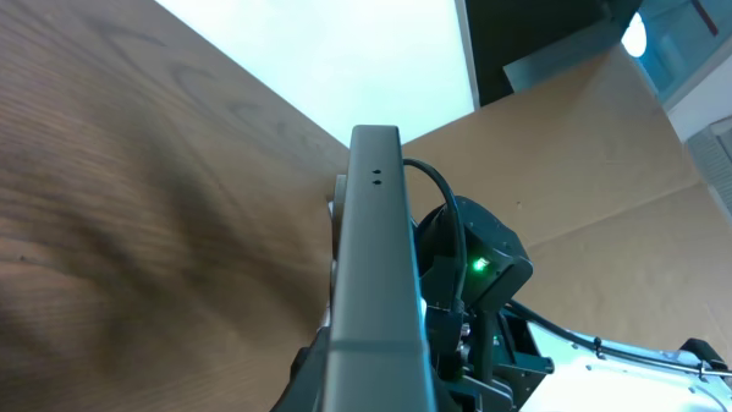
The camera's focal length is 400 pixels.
> In this image, is the point at (x=125, y=226) over 10 centimeters away from the camera? (yes/no)
yes
> how far away is the point at (x=598, y=366) from the camera in this shot
Report lengths in centimetres. Round it. Reply in plain English.
The distance between the camera and the point at (x=598, y=366) comes out to 30 centimeters.
> For this image, determine the depth of the point at (x=728, y=59). Report lengths in centimetres. Round it. Reply in plain English.
From the look of it, the point at (x=728, y=59) is 162 centimeters from the camera.
> I'm wondering how far the point at (x=540, y=196) is from the point at (x=125, y=226). Report lengths in centimetres. Round it. Reply in plain English.
Straight-line distance, the point at (x=125, y=226) to the point at (x=540, y=196): 95 centimeters.
> Estimate how far the point at (x=728, y=59) lies from the point at (x=231, y=92) in the physical scene. Report lengths in centimetres. Round it. Reply in plain English.
The 3D distance between the point at (x=231, y=92) and the point at (x=728, y=59) comes to 207 centimeters.
> Let me check the distance from the point at (x=373, y=237) to the point at (x=598, y=366). Report lengths in centimetres. Round it. Reply in plain English.
Straight-line distance, the point at (x=373, y=237) to the point at (x=598, y=366): 30 centimeters.
> How far is the point at (x=231, y=92) from me, looking through this camera? Report lengths in centimetres. Round it. Reply in plain English.
Along the camera's viewing axis, the point at (x=231, y=92) is 58 centimeters out.
